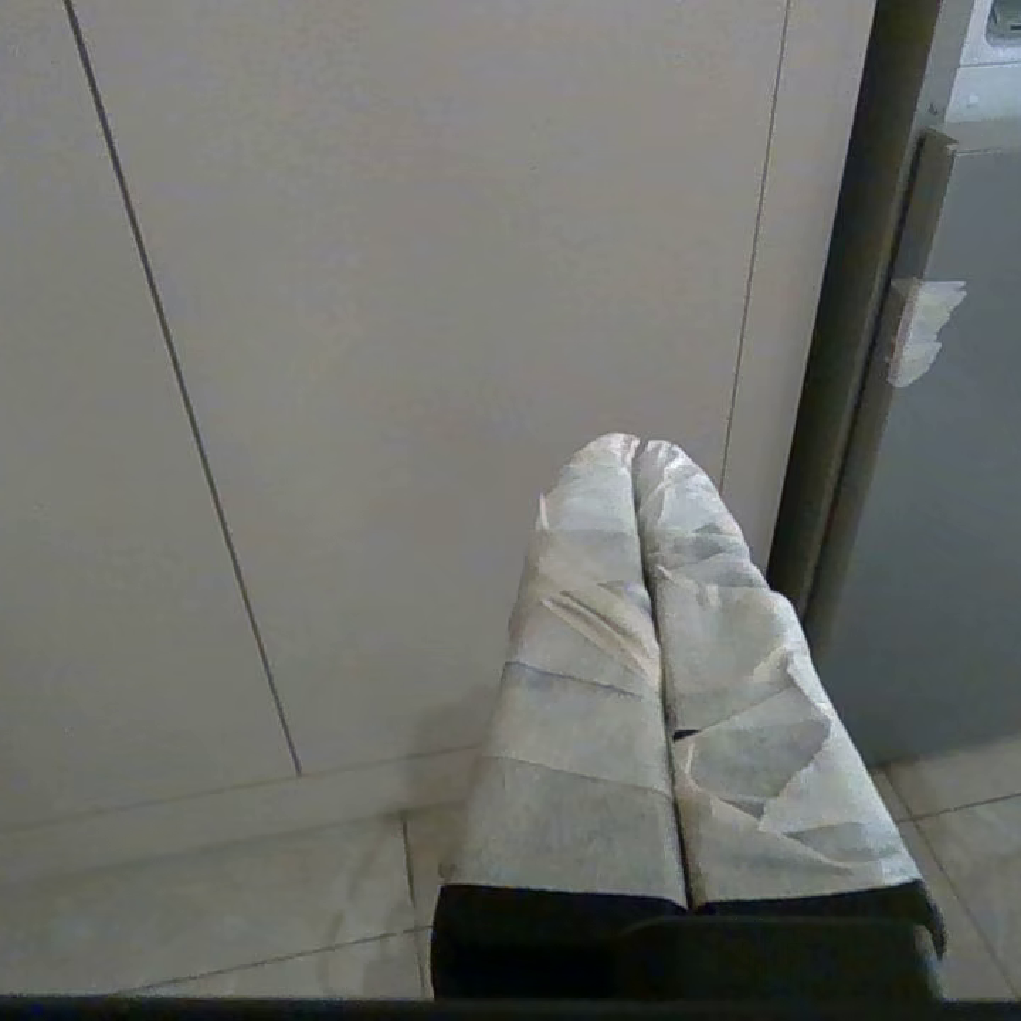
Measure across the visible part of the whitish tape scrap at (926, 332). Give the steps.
Actual span ≈ 7.5 cm
Endpoints: (923, 373), (930, 281)
Span in the image = √((930 - 923)² + (373 - 281)²) = 92 px
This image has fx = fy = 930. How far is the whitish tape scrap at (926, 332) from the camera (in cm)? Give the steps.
Distance from the camera = focal length × actual span / span in the image = 930 × 7.5 / 92 = 75.8 cm
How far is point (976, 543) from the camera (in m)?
0.905
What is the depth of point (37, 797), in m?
0.951
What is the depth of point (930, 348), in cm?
72.7
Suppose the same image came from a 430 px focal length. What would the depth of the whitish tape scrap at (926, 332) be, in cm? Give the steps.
Distance from the camera = focal length × actual span / span in the image = 430 × 7.5 / 92 = 35.1 cm
